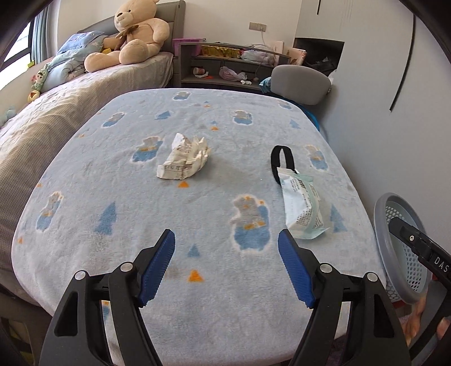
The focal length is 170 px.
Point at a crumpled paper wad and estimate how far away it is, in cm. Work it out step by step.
Pixel: (185, 160)
Endpoints: (172, 179), (197, 137)
Apparent size = √((197 - 172)² + (179 - 137)²) = 49 px
Physical size ≈ 7.5 cm
Depth = focal length · physical size / apparent size = 170 · 7.5 / 49 = 26.0 cm
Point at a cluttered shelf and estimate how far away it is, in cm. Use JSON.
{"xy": [234, 63], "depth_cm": 121.3}
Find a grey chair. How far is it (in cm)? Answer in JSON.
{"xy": [300, 83], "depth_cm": 72.8}
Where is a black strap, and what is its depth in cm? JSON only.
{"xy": [280, 160], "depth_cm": 29.0}
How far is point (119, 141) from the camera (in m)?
0.304
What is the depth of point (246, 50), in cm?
120.1
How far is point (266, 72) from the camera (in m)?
1.241
